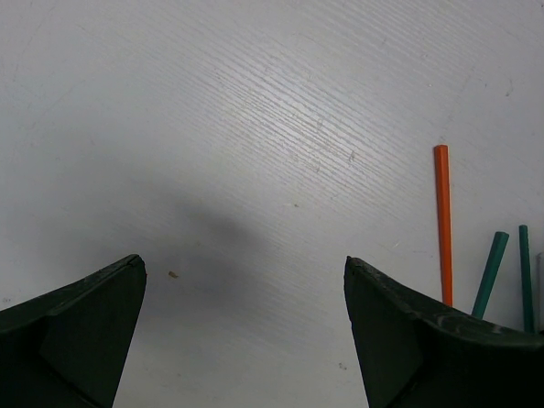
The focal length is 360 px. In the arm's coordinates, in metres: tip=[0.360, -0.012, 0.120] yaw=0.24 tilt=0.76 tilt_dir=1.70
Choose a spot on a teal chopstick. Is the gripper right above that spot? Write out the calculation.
Teal chopstick: at (499, 242)
Where the gripper would land: (233, 228)
Gap right in the picture ≈ 0.199 m
Gap up in the picture ≈ -0.012 m
Picture right, in the arm's axes = (cos(yaw), sin(yaw)) = (cos(0.24), sin(0.24)) = (0.971, 0.238)
Picture up, in the arm's axes = (-sin(yaw), cos(yaw)) = (-0.238, 0.971)
Move = gap right × picture right + gap up × picture up = 0.199 × (0.971, 0.238) + (-0.012) × (-0.238, 0.971) = (0.196, 0.036) m
New position = tip + move = (0.360, -0.012) + (0.196, 0.036) = (0.556, 0.024) m
Distance to move = √(0.196² + 0.036²) = 0.199 m
Lined up (within 0.02 m)? 0.199 ≥ 0.02, so no
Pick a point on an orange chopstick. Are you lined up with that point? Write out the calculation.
Orange chopstick: at (440, 151)
Where the gripper would land: (233, 228)
Gap right in the picture ≈ 0.146 m
Gap up in the picture ≈ 0.054 m
Picture right, in the arm's axes = (cos(yaw), sin(yaw)) = (cos(0.24), sin(0.24)) = (0.971, 0.238)
Picture up, in the arm's axes = (-sin(yaw), cos(yaw)) = (-0.238, 0.971)
Move = gap right × picture right + gap up × picture up = 0.146 × (0.971, 0.238) + 0.054 × (-0.238, 0.971) = (0.129, 0.087) m
New position = tip + move = (0.360, -0.012) + (0.129, 0.087) = (0.489, 0.075) m
Distance to move = √(0.129² + 0.087²) = 0.156 m
Lined up (within 0.02 m)? 0.156 ≥ 0.02, so no
